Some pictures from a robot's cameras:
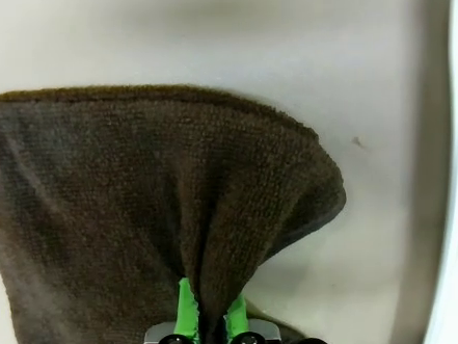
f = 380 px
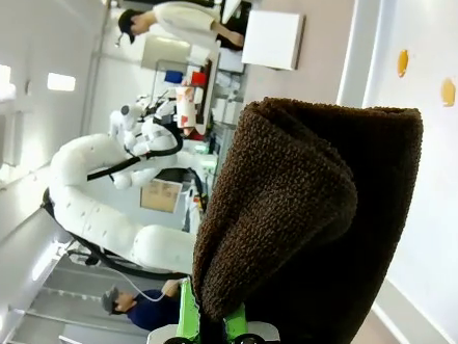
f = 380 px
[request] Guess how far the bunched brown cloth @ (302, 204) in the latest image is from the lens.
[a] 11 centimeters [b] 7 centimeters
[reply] [a] 11 centimeters
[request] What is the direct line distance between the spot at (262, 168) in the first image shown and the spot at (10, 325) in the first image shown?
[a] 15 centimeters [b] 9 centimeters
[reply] [a] 15 centimeters
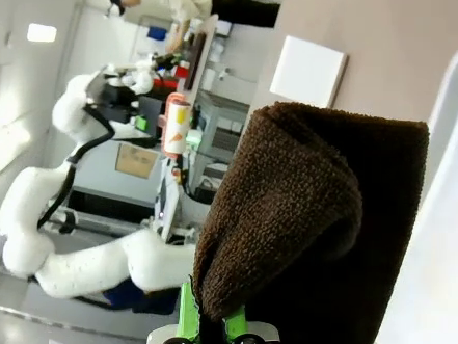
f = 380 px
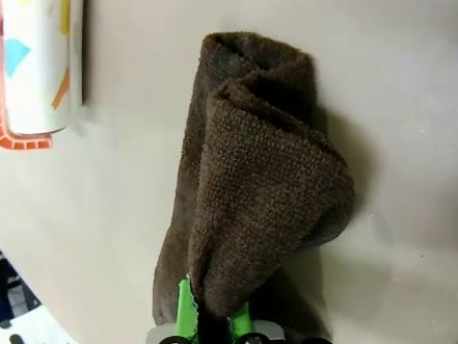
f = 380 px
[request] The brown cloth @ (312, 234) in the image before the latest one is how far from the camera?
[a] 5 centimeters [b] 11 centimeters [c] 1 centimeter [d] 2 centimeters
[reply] [b] 11 centimeters
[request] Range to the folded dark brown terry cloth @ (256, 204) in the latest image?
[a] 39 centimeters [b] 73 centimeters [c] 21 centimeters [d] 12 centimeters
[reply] [d] 12 centimeters
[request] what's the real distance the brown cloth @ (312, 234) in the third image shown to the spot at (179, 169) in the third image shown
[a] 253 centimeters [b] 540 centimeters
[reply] [a] 253 centimeters
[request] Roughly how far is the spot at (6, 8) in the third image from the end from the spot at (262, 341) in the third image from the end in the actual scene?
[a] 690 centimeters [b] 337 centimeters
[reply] [b] 337 centimeters
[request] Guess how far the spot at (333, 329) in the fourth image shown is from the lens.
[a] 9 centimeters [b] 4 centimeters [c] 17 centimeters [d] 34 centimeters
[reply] [c] 17 centimeters
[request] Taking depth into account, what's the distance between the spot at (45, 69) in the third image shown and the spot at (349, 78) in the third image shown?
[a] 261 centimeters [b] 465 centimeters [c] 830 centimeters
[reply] [b] 465 centimeters
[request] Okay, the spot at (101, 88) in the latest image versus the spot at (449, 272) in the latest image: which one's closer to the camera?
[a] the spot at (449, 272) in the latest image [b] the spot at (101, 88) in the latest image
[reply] [a] the spot at (449, 272) in the latest image
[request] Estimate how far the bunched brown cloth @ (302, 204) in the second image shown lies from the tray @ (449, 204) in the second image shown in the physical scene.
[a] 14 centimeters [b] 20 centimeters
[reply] [b] 20 centimeters
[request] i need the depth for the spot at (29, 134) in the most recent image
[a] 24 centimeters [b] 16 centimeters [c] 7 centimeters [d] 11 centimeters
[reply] [a] 24 centimeters
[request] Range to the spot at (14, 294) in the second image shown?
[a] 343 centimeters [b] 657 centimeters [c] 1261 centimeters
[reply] [a] 343 centimeters
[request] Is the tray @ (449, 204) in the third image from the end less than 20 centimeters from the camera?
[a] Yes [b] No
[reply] [b] No
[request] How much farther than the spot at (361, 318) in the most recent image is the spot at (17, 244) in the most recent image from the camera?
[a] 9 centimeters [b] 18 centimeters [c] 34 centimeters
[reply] [c] 34 centimeters
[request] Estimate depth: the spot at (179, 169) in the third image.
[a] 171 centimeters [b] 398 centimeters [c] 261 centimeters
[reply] [c] 261 centimeters
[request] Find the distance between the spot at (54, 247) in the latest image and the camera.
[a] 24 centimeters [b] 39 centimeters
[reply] [b] 39 centimeters
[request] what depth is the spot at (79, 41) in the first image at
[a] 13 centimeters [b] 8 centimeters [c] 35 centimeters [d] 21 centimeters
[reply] [a] 13 centimeters
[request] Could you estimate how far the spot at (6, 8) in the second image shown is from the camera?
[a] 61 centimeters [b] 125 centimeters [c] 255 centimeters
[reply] [c] 255 centimeters
